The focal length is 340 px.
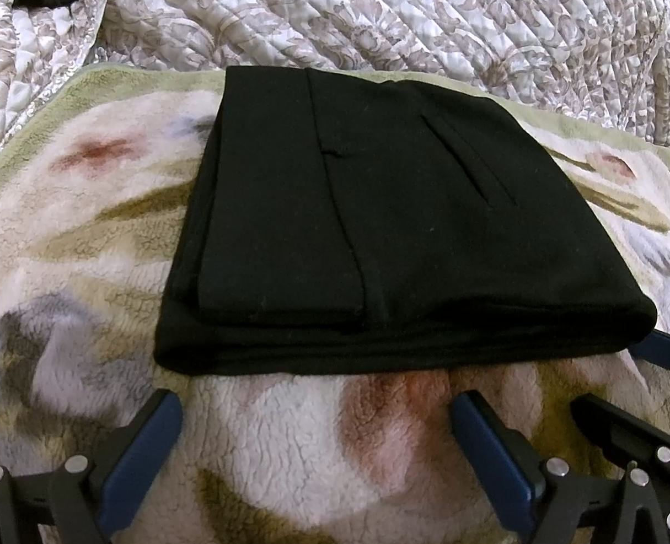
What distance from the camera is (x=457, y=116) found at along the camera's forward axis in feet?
0.616

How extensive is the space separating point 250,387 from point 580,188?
0.938ft

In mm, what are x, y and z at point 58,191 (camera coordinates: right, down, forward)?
(-157, -50, 143)

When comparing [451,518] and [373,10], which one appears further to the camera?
[373,10]

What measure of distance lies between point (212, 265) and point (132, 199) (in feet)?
0.295

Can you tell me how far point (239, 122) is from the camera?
0.157 metres

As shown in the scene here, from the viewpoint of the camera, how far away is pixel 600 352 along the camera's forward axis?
11.7cm

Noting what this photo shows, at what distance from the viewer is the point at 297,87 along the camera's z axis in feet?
0.570

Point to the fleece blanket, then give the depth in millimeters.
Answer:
(298, 474), 89 millimeters

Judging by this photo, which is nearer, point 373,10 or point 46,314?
point 46,314

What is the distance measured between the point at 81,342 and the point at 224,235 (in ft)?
0.228

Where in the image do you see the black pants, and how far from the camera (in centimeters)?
[375, 226], 12.2 centimeters

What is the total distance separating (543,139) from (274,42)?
0.958ft

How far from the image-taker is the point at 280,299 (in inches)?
3.84

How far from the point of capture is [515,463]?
0.065 meters

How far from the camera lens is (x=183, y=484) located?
0.081m

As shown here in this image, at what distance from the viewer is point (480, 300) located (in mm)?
97

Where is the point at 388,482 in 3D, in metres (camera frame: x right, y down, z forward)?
(0.017, 0.064, 0.088)
